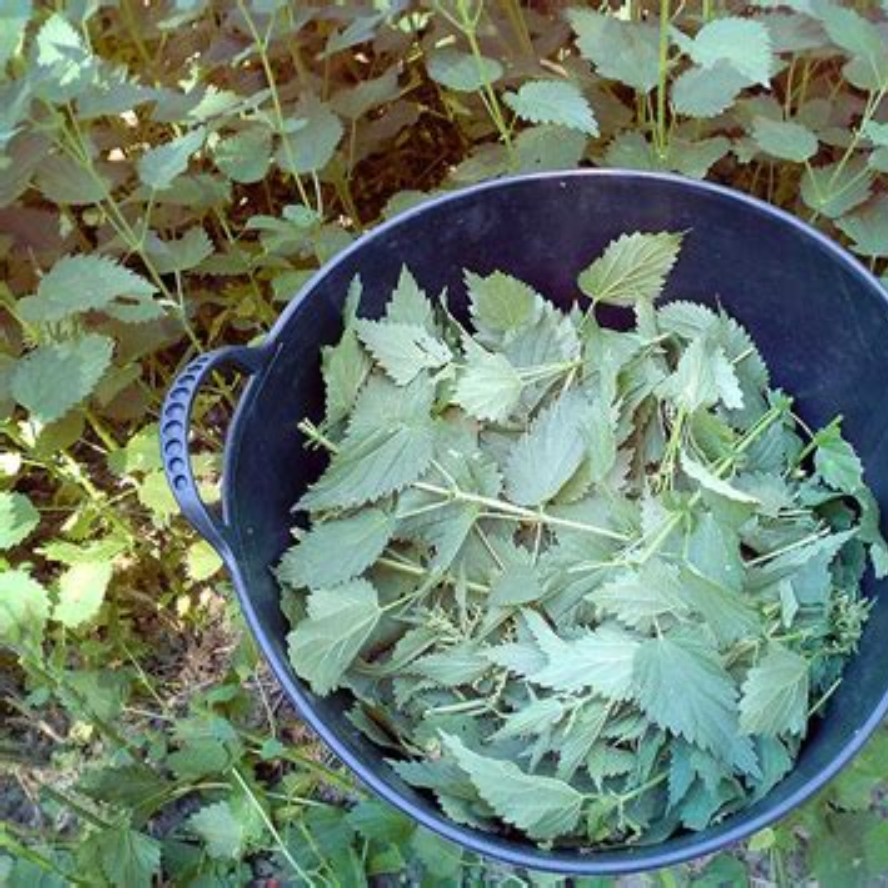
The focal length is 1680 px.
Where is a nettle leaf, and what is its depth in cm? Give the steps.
Location: (521, 794)
Edges: (444, 741), (574, 826)
Apparent size = sqrt((574 - 444)**2 + (826 - 741)**2) = 155 px
True size ~ 8.6 cm
Depth = focal length * true size / apparent size = 1680 * 8.6 / 155 = 93.2 cm
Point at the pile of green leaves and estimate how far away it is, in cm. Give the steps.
Location: (576, 554)
Edges: (346, 328), (791, 764)
Apparent size = sqrt((791 - 346)**2 + (764 - 328)**2) = 623 px
True size ~ 37.4 cm
Depth = focal length * true size / apparent size = 1680 * 37.4 / 623 = 100.9 cm
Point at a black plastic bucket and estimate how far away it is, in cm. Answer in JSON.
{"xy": [716, 261], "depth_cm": 107.3}
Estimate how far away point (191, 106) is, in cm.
110.1
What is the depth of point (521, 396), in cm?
106.5
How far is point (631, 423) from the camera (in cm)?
105.0
